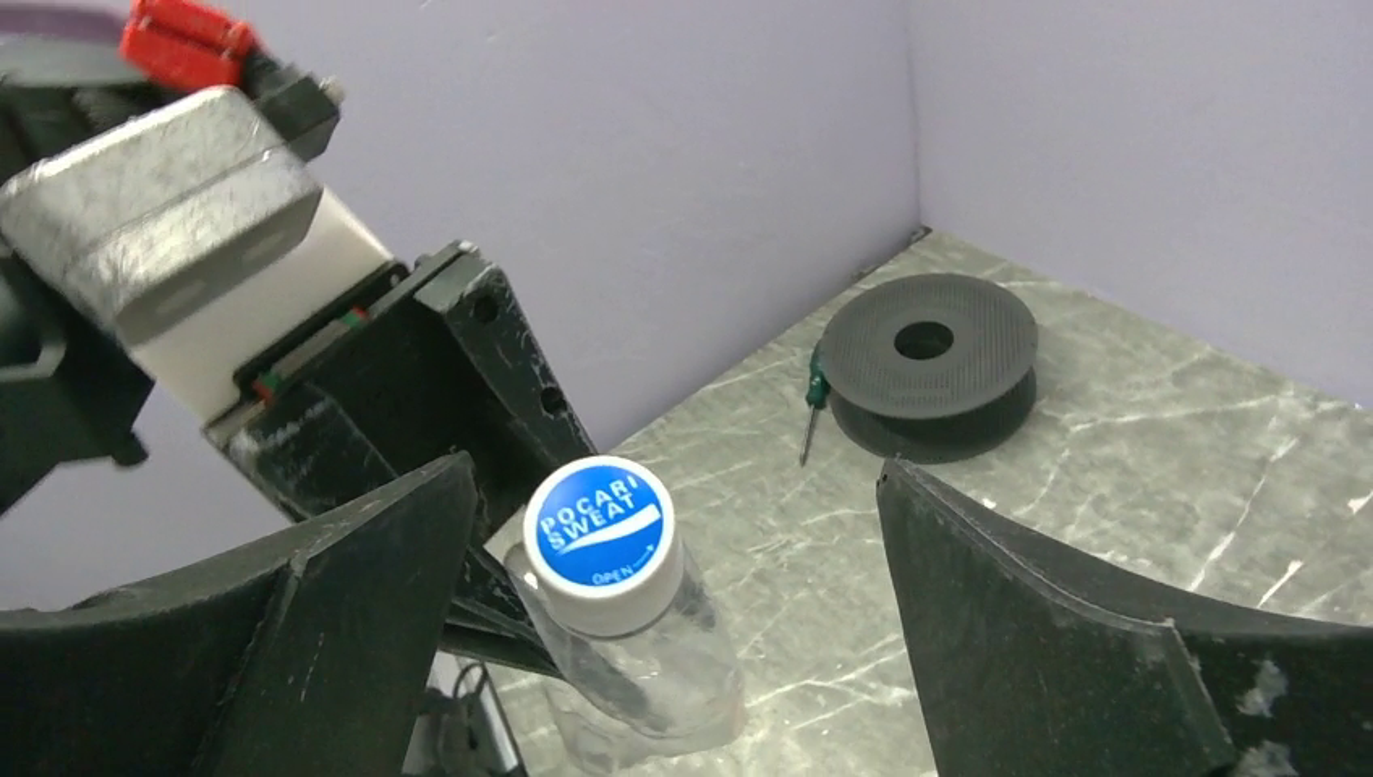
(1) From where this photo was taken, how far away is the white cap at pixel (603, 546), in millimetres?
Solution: I'd say 131 millimetres.
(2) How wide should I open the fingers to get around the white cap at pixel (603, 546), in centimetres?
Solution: The white cap at pixel (603, 546): about 2.7 centimetres.
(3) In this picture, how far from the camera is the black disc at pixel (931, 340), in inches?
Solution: Maybe 26.9 inches.
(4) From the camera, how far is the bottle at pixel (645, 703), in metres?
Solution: Roughly 0.160 metres.
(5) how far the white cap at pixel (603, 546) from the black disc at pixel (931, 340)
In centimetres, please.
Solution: Around 60.8 centimetres.
